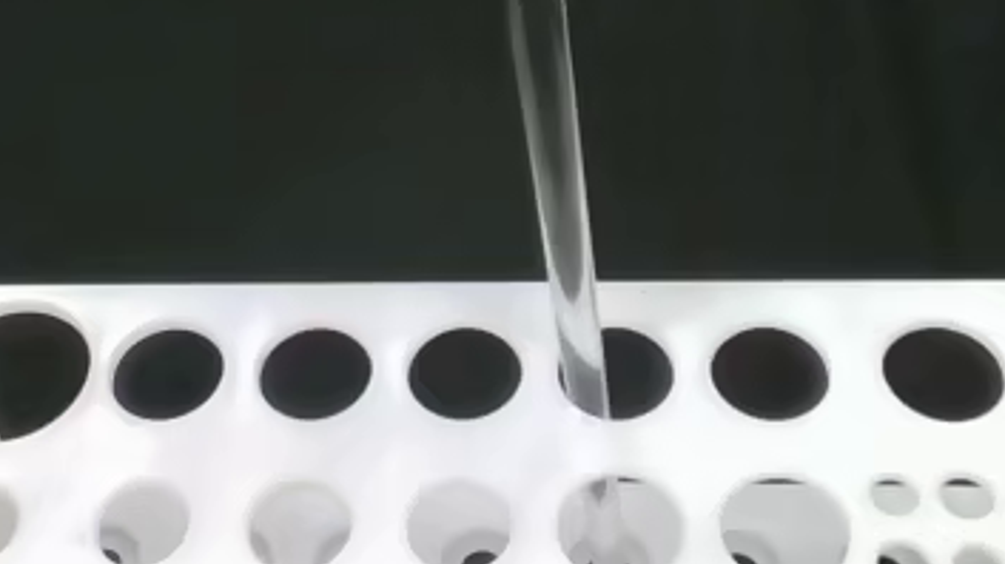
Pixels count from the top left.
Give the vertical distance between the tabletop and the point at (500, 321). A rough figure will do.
approx. 88 mm

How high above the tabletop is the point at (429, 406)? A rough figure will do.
approx. 76 mm

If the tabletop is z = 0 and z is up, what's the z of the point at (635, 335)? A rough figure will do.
approx. 84 mm

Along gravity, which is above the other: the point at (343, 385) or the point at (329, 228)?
the point at (343, 385)

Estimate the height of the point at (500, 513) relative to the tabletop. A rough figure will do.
approx. 84 mm

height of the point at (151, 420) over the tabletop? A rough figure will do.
approx. 74 mm

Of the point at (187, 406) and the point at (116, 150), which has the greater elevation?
the point at (187, 406)

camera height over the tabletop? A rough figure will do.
approx. 367 mm

